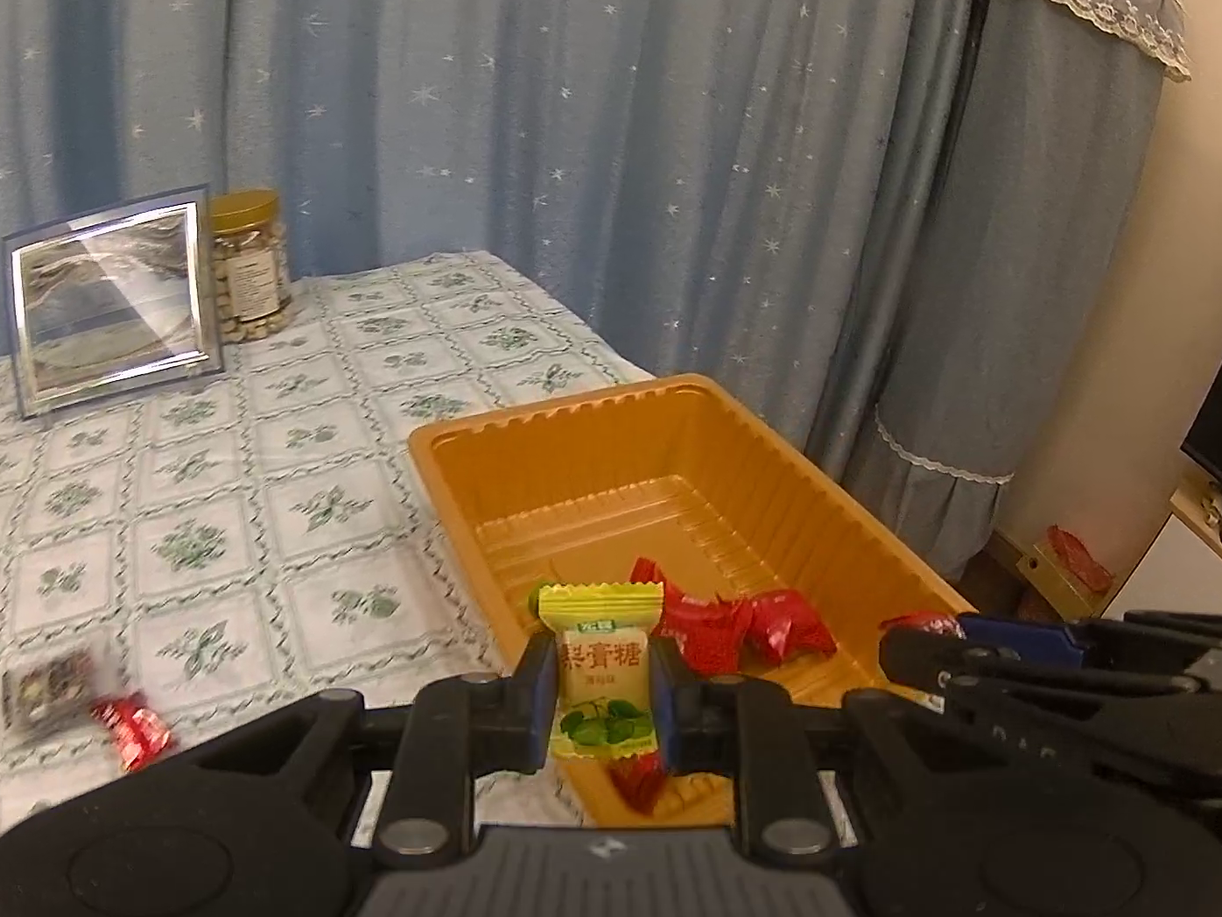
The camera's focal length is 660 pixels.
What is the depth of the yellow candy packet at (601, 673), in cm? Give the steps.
Real size ≈ 4.1 cm
Edges: (600, 585), (603, 757)
Size in the image = √((603 − 600)² + (757 − 585)²) = 172 px
Depth = focal length × real size / size in the image = 660 × 4.1 / 172 = 15.7 cm
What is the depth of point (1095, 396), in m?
1.195
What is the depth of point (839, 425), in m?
1.403
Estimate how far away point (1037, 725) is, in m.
0.107
